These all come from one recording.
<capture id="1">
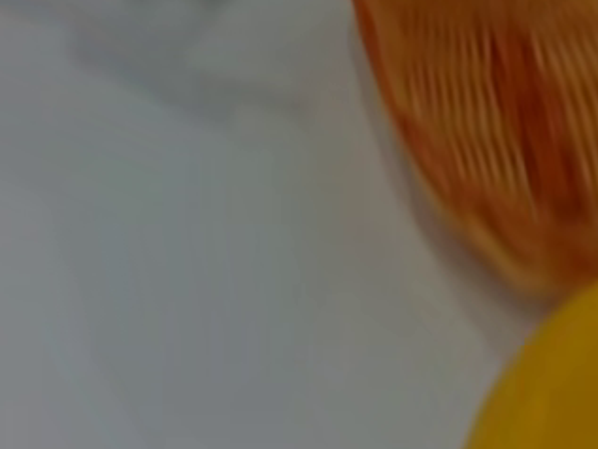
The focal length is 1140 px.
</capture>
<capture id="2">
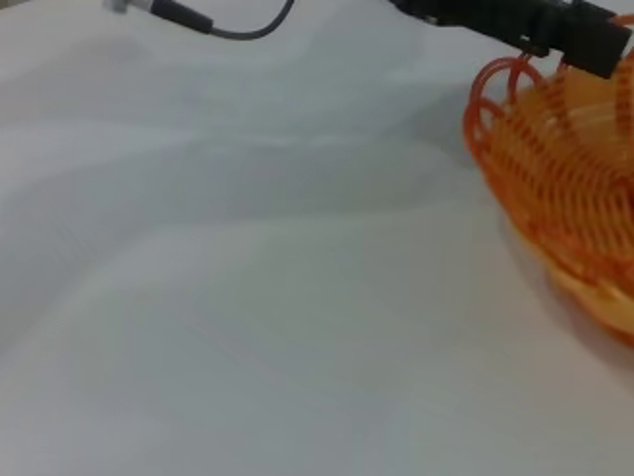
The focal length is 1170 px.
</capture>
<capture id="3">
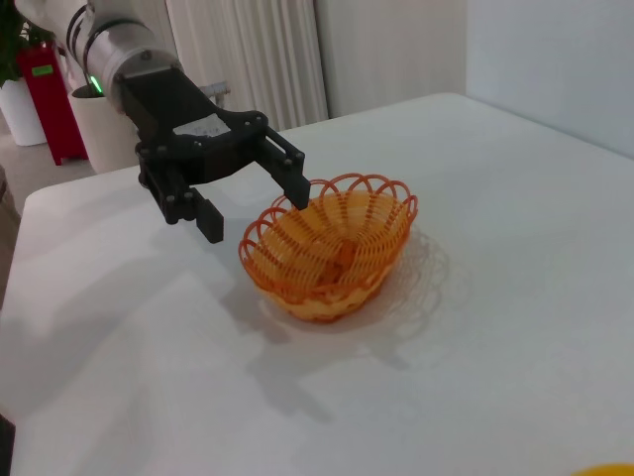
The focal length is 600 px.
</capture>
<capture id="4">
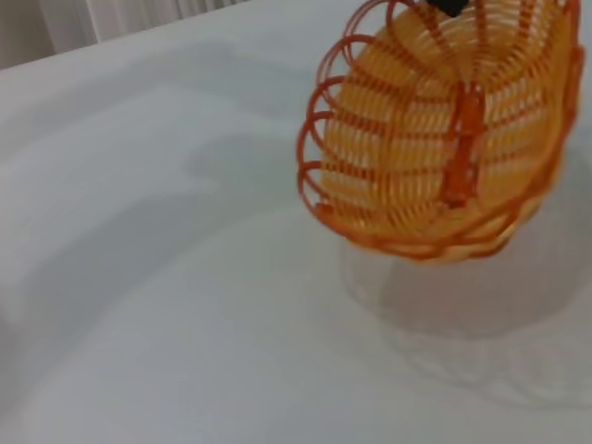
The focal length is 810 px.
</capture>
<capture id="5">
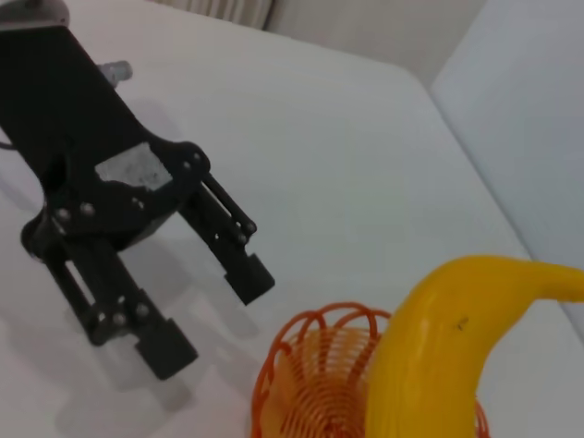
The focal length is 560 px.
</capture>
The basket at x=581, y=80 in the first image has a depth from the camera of 36.1 cm.
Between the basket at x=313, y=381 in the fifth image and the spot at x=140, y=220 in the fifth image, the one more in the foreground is the spot at x=140, y=220 in the fifth image.
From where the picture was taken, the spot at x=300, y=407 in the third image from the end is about 35.5 cm away.
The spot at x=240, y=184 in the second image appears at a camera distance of 49.4 cm.
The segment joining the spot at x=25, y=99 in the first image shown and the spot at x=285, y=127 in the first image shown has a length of 7.9 cm.
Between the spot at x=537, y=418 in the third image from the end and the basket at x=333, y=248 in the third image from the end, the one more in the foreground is the spot at x=537, y=418 in the third image from the end.
